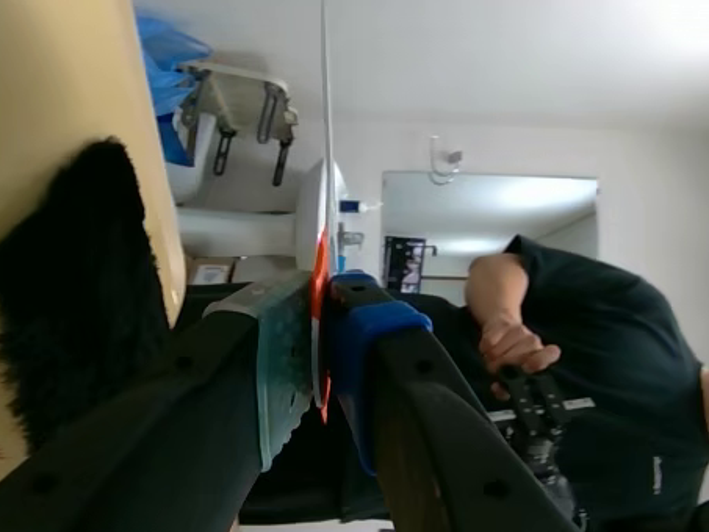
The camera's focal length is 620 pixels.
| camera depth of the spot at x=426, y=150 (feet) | 7.8 |
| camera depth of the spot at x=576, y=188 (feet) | 7.7 |
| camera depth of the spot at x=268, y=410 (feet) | 0.3 |
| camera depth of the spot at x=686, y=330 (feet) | 7.3 |
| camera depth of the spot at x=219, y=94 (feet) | 6.7 |
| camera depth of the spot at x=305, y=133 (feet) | 8.0 |
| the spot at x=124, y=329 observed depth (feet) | 0.6 |
